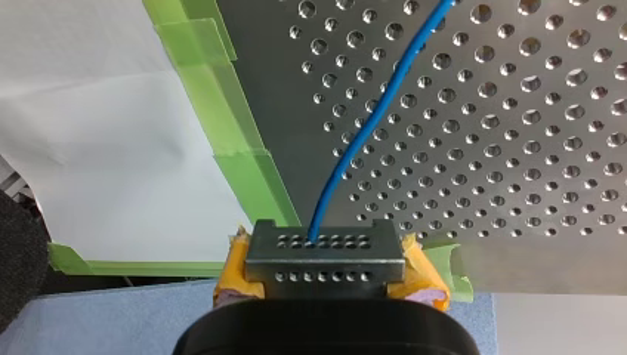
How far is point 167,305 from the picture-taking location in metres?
0.471

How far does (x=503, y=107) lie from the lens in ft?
0.779

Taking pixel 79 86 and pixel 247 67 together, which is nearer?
pixel 247 67

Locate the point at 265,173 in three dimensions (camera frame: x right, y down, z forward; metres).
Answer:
(-0.036, -0.012, 0.319)

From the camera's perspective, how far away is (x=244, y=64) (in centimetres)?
25.9

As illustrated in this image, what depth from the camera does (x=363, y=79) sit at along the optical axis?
24.8cm

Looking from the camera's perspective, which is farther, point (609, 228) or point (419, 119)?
point (609, 228)

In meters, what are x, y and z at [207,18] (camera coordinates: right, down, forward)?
(-0.059, -0.094, 0.244)

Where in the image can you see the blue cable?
[351, 153]

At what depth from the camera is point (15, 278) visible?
0.452 metres

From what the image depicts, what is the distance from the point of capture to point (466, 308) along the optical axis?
415 mm

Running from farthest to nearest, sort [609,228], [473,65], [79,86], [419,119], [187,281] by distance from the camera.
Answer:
[187,281] > [79,86] > [609,228] > [419,119] > [473,65]

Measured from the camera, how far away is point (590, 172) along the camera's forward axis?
0.252m

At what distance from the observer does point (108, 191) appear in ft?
1.286

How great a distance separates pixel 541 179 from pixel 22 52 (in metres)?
0.348

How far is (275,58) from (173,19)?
0.061m

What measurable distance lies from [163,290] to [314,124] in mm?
287

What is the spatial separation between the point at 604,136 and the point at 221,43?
21.3 centimetres
